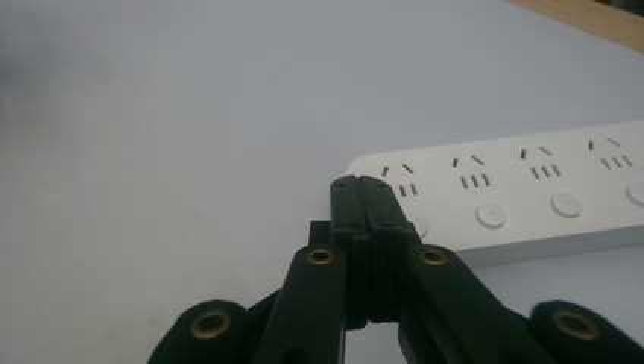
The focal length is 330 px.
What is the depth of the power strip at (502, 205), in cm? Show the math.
Actual size ≈ 7.1 cm
Edges: (494, 140), (509, 260)
Size in pixels = √((509 − 494)² + (260 − 140)²) = 121 px
Distance from the camera = focal length × actual size / size in pixels = 330 × 7.1 / 121 = 19.4 cm
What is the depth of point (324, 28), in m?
0.33
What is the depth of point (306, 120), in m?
0.26
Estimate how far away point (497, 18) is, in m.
0.32
